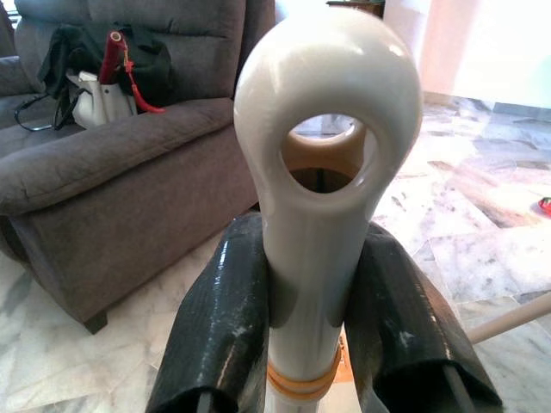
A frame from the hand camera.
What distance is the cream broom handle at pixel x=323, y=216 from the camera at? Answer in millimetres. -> I'd say 61 millimetres.
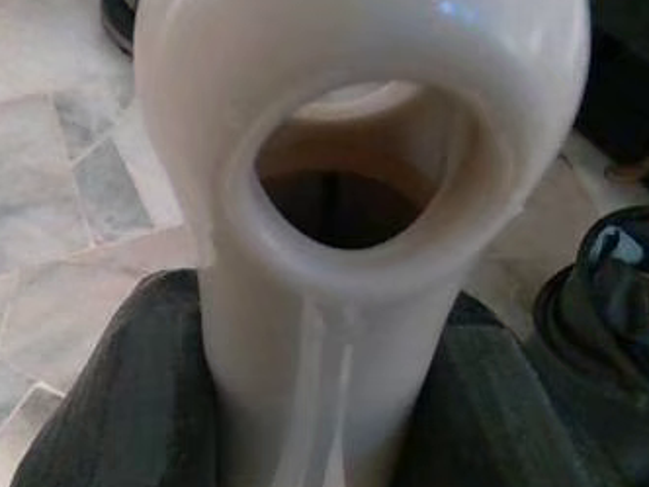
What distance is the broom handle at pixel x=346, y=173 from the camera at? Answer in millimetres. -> I'd say 67 millimetres.
